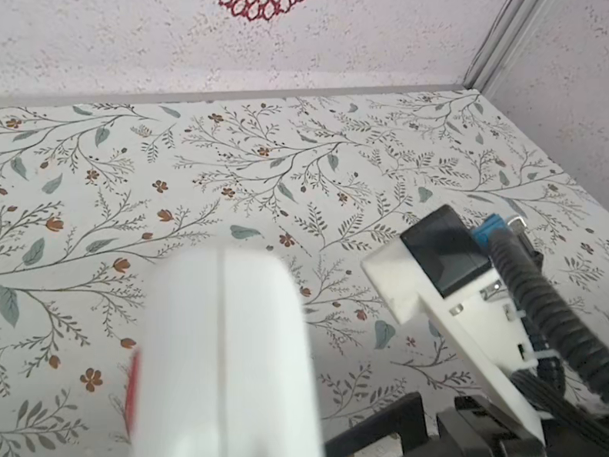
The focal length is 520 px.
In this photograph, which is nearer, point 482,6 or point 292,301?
point 292,301

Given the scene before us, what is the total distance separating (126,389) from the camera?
0.38 meters

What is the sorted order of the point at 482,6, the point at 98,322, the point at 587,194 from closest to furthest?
the point at 98,322, the point at 587,194, the point at 482,6

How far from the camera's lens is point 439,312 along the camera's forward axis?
0.746ft

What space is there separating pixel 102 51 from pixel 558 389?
56.9cm

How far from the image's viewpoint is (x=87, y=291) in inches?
16.51

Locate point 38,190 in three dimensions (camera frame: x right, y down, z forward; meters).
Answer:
(-0.261, -0.035, 0.469)

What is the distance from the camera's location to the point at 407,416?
0.923 feet

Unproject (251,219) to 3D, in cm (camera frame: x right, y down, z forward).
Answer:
(-6.0, -0.9, 54.1)

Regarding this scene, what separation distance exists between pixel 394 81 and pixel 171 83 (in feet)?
1.29

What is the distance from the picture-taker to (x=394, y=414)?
0.28 meters

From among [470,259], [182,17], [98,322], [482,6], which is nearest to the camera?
[470,259]

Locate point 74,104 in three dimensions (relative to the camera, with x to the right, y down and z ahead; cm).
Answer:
(-27.0, -13.6, 56.4)

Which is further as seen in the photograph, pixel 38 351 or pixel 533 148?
pixel 533 148

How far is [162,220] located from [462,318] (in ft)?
1.12

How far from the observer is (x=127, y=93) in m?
0.65

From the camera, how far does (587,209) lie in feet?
2.53

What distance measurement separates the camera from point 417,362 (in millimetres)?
494

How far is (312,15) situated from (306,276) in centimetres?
37.9

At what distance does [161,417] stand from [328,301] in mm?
442

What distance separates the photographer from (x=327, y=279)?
1.720 feet

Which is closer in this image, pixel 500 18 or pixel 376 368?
pixel 376 368

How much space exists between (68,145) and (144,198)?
10.5 centimetres
